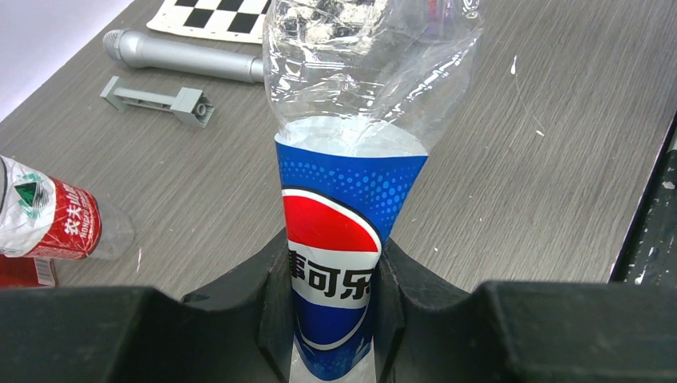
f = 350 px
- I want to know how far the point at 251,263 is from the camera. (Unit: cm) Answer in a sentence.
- The point at 251,263 appears at a camera distance of 10.0 cm.
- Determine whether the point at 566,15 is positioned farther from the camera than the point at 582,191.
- yes
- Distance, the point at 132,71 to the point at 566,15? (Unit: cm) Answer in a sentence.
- In the real scene, the point at 132,71 and the point at 566,15 are separated by 54.9 cm, point to point.
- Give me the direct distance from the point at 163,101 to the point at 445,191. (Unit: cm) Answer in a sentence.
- The 3D distance between the point at 163,101 and the point at 445,191 comes to 33.3 cm.
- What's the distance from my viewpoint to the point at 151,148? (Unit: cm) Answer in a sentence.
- From where the picture was taken, the point at 151,148 is about 40.6 cm away.
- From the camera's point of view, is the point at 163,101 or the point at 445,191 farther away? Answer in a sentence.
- Of the point at 445,191 and the point at 163,101, the more distant from the viewpoint is the point at 163,101.
